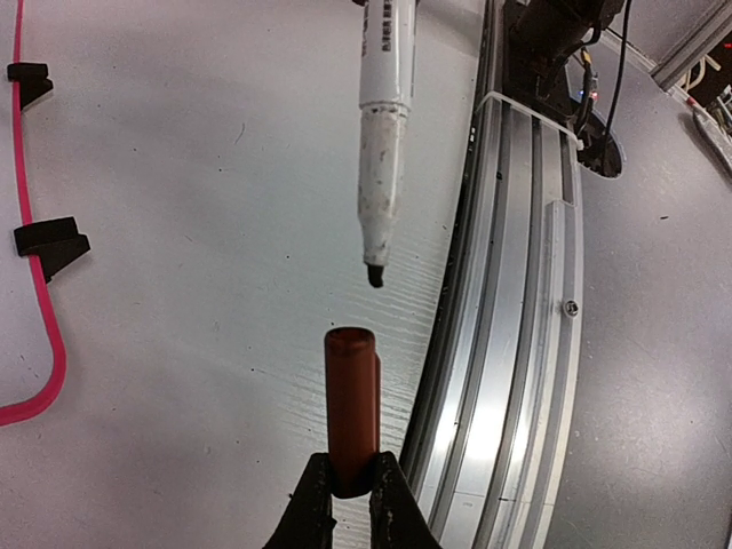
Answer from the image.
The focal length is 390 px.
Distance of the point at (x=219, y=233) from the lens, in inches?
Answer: Approximately 8.1 in.
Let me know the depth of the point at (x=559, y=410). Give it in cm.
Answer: Estimated at 19.8 cm.
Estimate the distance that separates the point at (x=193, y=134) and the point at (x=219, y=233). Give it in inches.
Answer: 2.9 in or so.
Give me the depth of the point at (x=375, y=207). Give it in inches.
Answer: About 2.7 in.
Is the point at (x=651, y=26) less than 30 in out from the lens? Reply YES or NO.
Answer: YES.
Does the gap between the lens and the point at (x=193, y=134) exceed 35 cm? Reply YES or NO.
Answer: NO.
